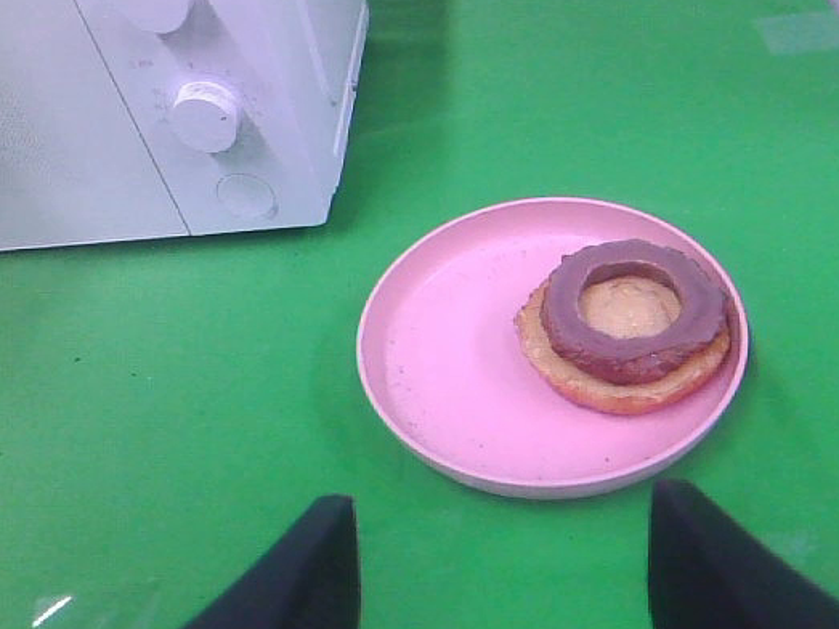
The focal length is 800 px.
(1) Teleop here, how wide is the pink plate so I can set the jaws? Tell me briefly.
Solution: I'd put it at 211 millimeters.
